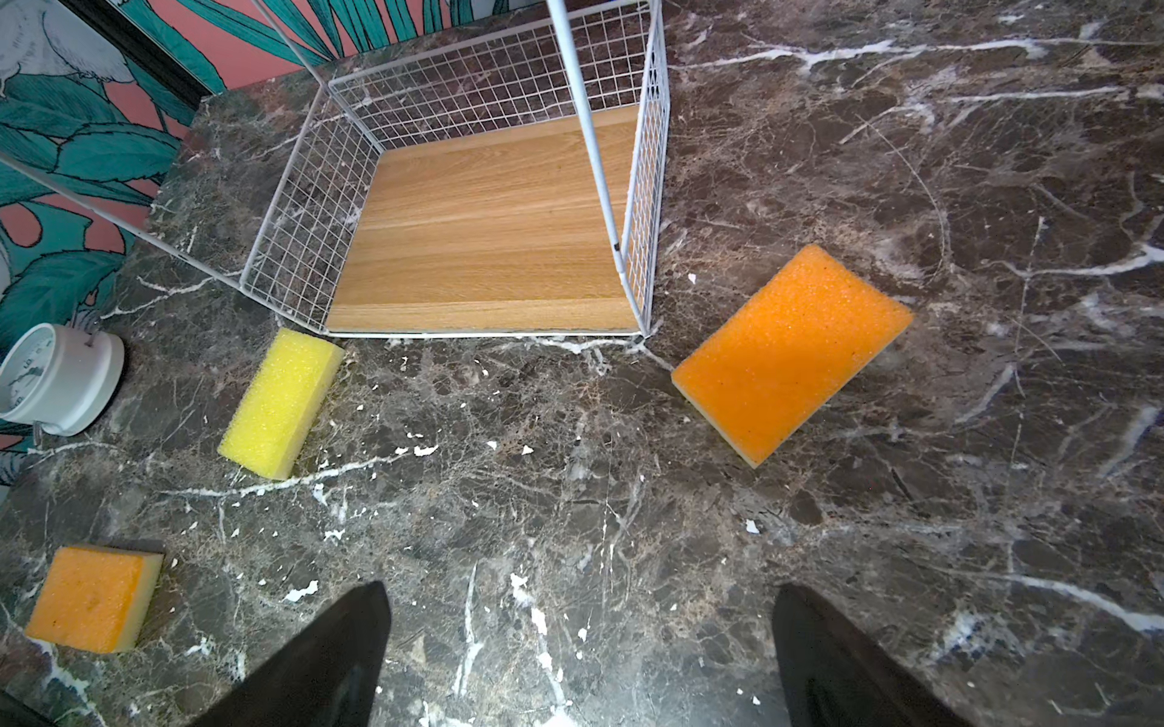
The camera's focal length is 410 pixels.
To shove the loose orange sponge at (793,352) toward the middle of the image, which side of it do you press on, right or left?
right
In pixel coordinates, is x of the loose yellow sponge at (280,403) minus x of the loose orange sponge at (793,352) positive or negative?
negative
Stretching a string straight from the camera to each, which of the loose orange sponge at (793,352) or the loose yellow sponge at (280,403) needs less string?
the loose orange sponge
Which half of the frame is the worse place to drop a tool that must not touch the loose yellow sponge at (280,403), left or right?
left
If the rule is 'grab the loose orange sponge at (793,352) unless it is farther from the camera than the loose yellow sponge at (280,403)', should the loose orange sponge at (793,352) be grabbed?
yes
